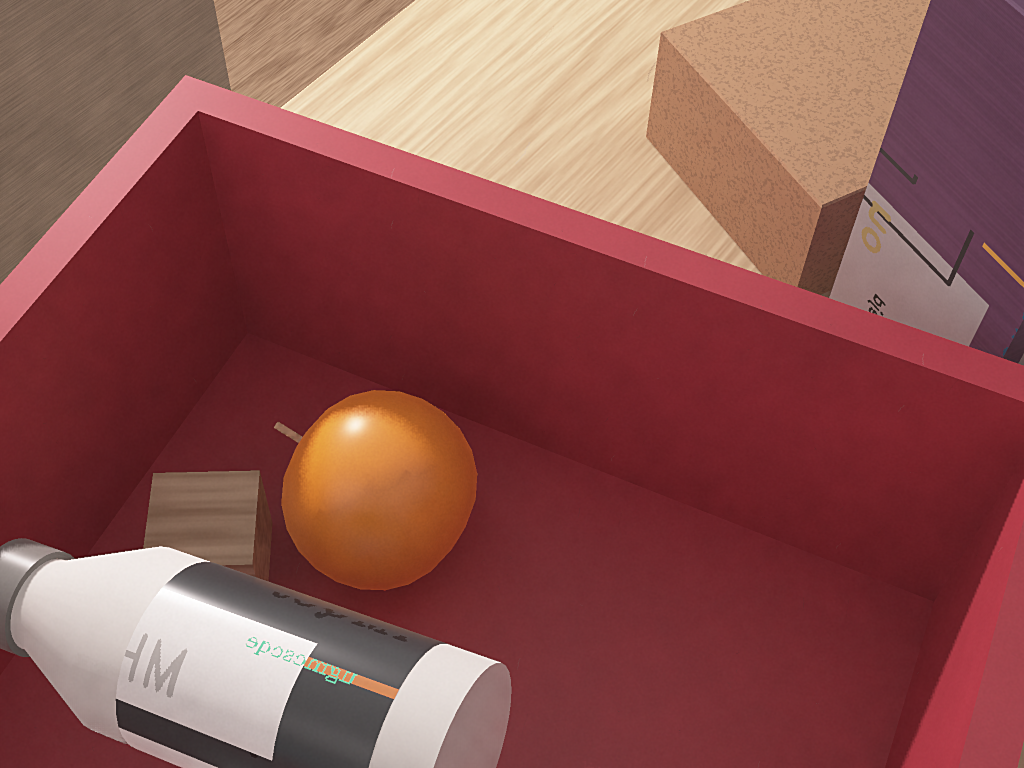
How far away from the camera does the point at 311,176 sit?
434mm

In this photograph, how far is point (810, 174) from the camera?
0.505 metres

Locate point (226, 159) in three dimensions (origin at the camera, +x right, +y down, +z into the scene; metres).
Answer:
(-0.095, -0.074, 0.446)

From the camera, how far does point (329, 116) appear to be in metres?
0.604

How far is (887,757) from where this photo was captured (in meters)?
0.434

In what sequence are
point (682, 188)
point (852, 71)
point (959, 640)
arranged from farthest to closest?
point (682, 188) > point (852, 71) > point (959, 640)

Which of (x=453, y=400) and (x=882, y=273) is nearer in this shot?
(x=882, y=273)

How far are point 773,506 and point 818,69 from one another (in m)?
0.187

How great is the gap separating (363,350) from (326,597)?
9.5 cm

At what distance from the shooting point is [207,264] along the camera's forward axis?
0.477 metres

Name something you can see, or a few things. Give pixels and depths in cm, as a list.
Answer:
- bottle [243, 666]: 32.2 cm

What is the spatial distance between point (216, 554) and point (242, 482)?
0.090ft

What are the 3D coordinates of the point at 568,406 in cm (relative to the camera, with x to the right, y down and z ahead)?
(2.0, 0.8, 47.2)

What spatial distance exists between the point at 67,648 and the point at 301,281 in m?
0.182

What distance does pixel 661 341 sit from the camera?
422 millimetres

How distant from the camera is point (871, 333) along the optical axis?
1.268ft

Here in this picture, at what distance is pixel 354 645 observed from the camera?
1.063 feet

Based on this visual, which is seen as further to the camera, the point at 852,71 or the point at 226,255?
the point at 852,71
